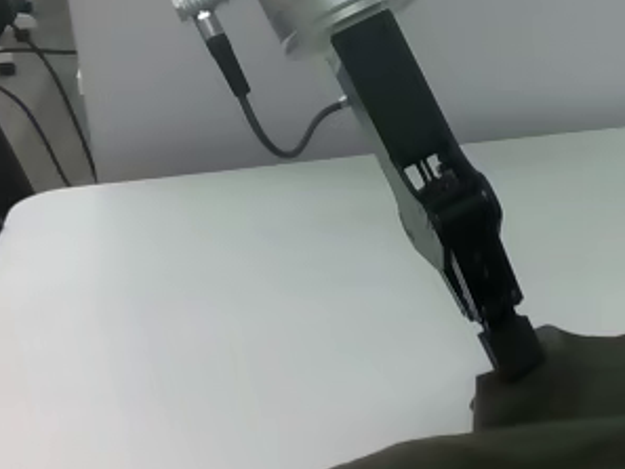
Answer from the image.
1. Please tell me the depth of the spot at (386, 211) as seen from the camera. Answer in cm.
69.8 centimeters
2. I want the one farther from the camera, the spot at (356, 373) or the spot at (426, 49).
The spot at (426, 49)
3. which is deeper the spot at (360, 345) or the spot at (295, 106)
The spot at (295, 106)
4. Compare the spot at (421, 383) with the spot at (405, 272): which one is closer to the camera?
The spot at (421, 383)
